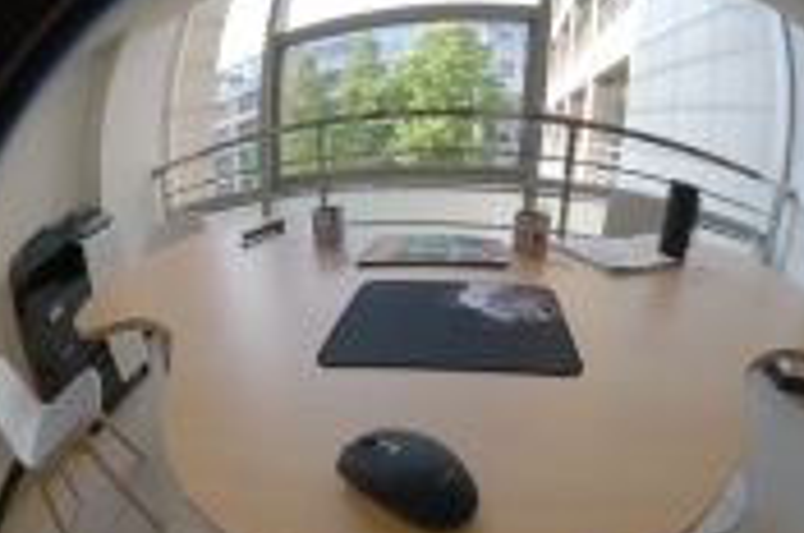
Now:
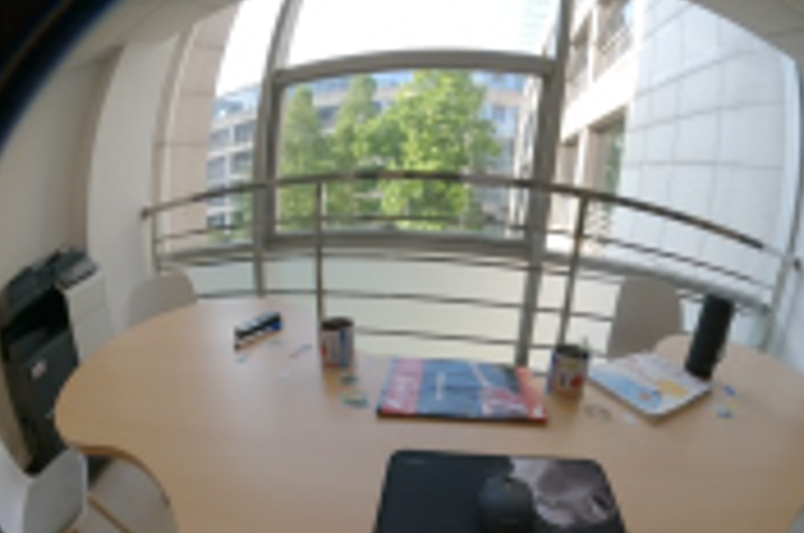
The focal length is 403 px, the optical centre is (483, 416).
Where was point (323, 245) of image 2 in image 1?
[328, 183]
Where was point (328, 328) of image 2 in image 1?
[321, 212]
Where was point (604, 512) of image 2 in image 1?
[548, 315]
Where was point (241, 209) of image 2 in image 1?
[248, 157]
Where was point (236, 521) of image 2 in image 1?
[225, 332]
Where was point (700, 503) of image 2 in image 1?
[652, 323]
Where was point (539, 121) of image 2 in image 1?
[527, 62]
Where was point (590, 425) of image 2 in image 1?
[550, 272]
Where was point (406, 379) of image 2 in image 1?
[387, 244]
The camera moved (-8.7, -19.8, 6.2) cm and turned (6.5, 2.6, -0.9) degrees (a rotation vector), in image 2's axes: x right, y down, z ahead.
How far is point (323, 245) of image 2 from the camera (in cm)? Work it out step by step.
In image 1: (328, 183)
Lens distortion: too large to triangulate
Estimated depth ≈ 189.7 cm
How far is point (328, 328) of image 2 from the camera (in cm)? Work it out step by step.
In image 1: (321, 212)
Lens distortion: too large to triangulate
Estimated depth ≈ 72.1 cm
